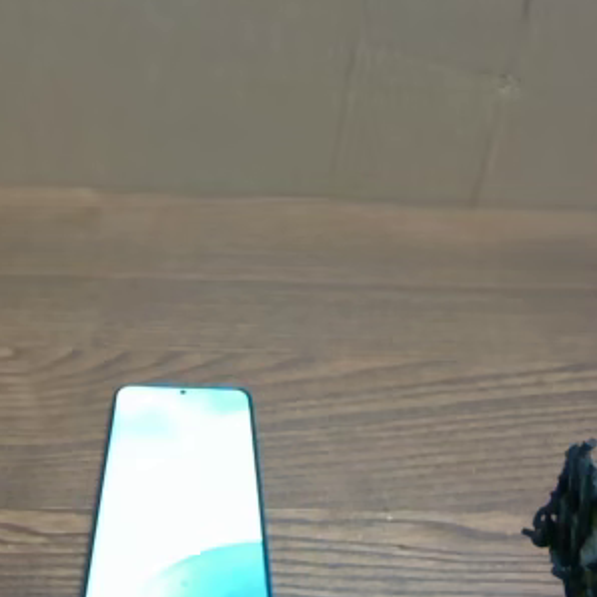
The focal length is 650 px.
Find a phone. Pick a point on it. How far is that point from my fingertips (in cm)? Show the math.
Where the fingertips would meet: at (195, 505), depth ~ 9.5 cm
Phone: at (181, 573), depth ~ 26.1 cm
Ahead = object depth - fingertip depth = 26.1 - 9.5 = 16.6 cm
Right of the fingertips ~ -0.8 cm
Down from the fingertips ~ 8.6 cm
Straight-line distance = sqrt(ahead**2 + right**2 + down**2) = sqrt(16.6**2 + (-0.8)**2 + 8.6**2) = 18.7 cm
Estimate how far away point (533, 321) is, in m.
0.455
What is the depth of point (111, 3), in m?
0.531
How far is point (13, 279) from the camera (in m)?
0.461
